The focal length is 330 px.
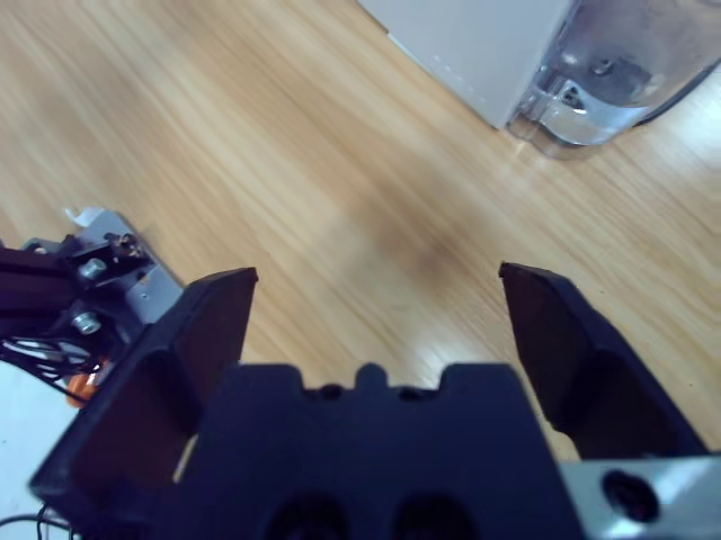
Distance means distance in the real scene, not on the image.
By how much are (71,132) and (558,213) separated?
16.96 inches

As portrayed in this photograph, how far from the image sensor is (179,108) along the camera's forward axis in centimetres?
29.2

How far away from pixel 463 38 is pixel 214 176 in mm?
215

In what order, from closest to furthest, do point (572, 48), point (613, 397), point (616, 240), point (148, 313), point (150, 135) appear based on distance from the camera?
point (613, 397) < point (572, 48) < point (616, 240) < point (148, 313) < point (150, 135)

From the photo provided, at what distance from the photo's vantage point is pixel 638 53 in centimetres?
15.3

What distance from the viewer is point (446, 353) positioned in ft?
0.84

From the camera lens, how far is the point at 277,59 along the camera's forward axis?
0.29 m

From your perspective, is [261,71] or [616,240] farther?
[261,71]

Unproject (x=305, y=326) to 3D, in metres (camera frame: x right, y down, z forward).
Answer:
(-0.051, 0.033, 0.267)

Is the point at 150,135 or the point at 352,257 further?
the point at 150,135

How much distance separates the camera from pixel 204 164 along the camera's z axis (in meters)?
0.28

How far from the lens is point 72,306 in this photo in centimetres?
24.0

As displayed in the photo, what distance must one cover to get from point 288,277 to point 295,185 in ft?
0.25

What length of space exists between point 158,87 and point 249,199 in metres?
0.14

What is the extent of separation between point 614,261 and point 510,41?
0.17m

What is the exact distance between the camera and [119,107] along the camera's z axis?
0.30m

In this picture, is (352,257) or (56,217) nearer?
(352,257)

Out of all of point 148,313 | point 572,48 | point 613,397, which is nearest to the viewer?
point 613,397

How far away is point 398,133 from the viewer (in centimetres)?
27.1

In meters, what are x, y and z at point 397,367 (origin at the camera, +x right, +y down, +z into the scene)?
(0.021, 0.063, 0.257)

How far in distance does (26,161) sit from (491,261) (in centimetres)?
43.3

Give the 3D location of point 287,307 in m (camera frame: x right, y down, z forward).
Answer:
(-0.066, 0.018, 0.269)

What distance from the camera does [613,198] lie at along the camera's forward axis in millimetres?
251
